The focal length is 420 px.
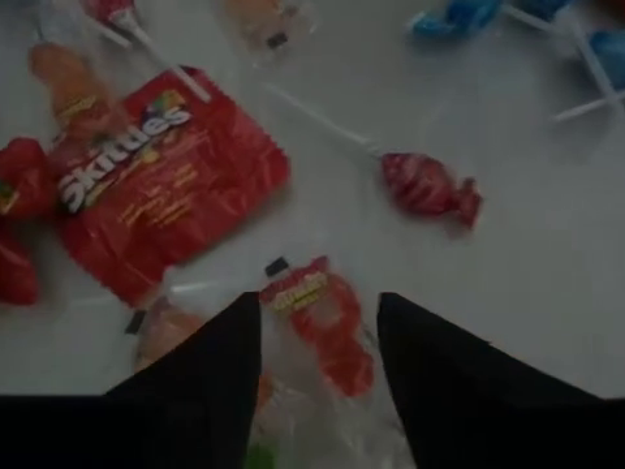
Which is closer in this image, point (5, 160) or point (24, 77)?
point (5, 160)

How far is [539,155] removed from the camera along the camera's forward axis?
176mm

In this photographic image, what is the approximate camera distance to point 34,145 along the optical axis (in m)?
0.142

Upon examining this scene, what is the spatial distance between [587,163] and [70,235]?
0.200 m

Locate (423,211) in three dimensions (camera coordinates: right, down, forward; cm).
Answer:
(4.0, -0.8, 15.8)

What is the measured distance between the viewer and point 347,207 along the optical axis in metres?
0.164

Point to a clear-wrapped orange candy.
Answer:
[313, 319]

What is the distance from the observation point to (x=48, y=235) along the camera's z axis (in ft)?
0.490

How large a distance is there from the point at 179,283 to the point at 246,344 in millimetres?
80

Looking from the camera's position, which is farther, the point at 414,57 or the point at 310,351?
the point at 414,57

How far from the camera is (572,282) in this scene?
164mm

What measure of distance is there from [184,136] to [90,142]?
0.116ft

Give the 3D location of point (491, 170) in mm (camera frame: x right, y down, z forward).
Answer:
(70, -25, 173)

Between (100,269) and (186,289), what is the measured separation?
31 mm

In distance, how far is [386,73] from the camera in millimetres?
180

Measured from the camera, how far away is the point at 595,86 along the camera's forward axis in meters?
0.181

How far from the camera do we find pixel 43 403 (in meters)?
0.033

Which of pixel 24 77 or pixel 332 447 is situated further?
pixel 24 77
